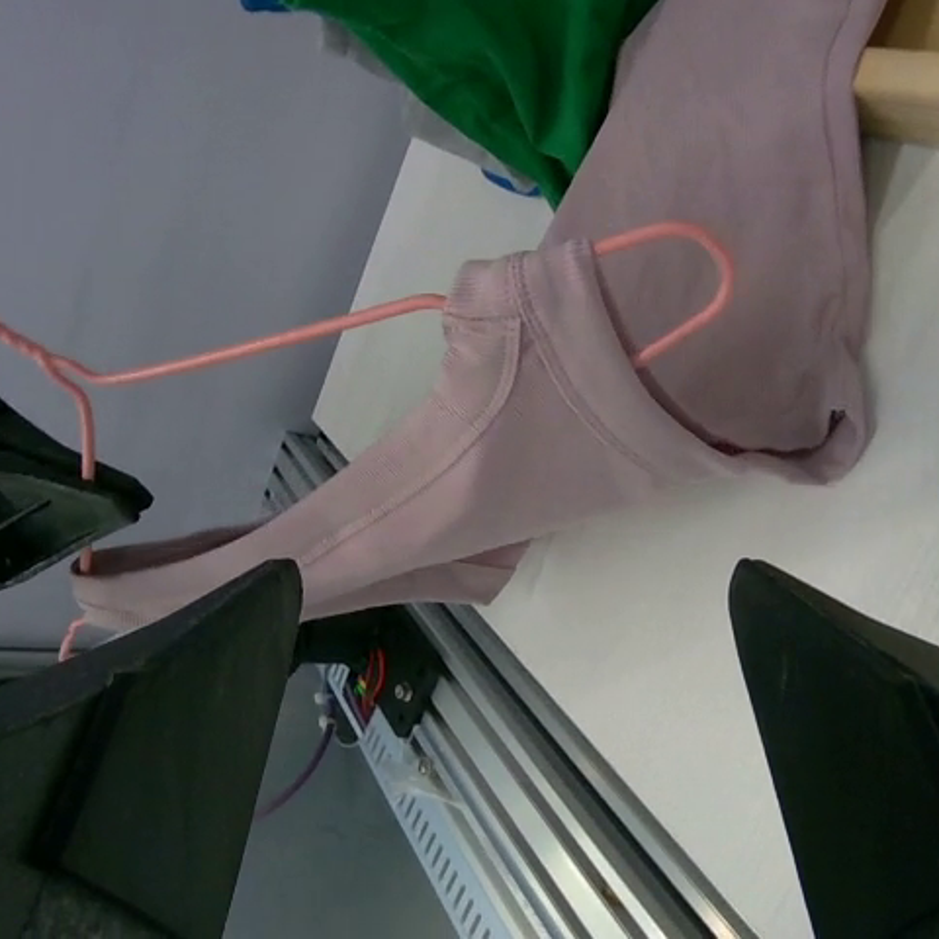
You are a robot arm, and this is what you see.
The gap between the jaw tips and the green cloth near (517, 73) is about 0.327 m.
